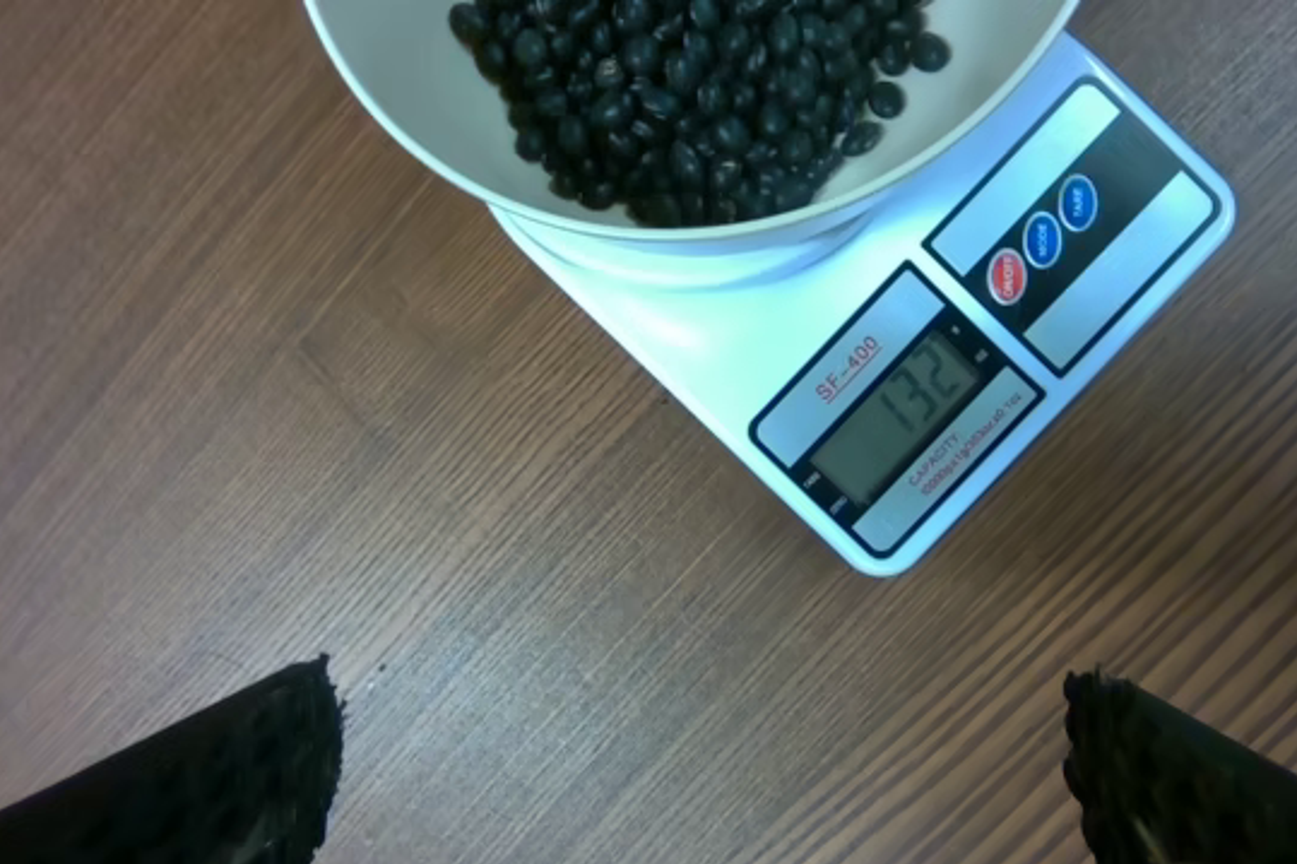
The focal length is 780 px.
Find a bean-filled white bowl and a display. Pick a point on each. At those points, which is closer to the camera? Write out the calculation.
Bean-filled white bowl: at (417, 83), depth ≈ 18.0 cm
Display: at (930, 383), depth ≈ 22.2 cm
Compare the depths: 18.0 < 22.2
Answer: bean-filled white bowl
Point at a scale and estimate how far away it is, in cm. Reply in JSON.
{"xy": [877, 369], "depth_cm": 22.2}
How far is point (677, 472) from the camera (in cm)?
24.8
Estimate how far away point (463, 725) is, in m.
0.250
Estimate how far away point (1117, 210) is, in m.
0.220
